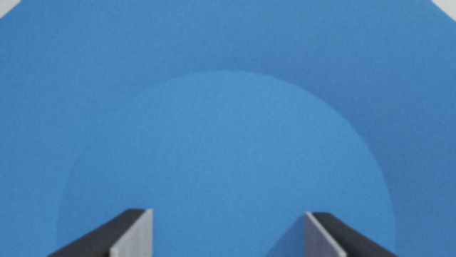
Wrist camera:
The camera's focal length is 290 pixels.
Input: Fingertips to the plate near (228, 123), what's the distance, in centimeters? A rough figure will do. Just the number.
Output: 5
